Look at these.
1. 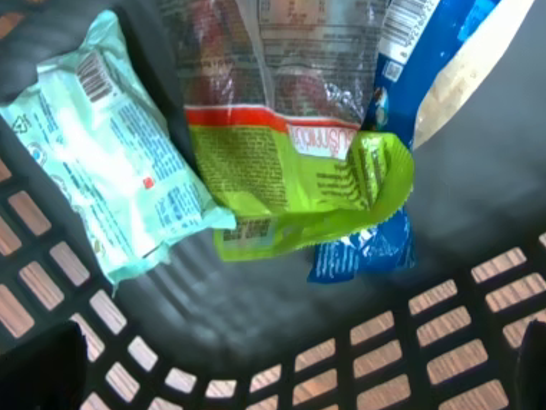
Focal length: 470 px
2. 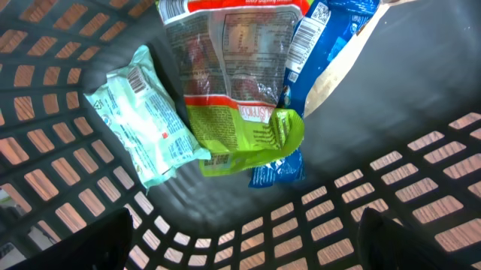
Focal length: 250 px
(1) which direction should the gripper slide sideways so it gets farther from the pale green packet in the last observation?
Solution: right
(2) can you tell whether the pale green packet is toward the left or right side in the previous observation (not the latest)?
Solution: left
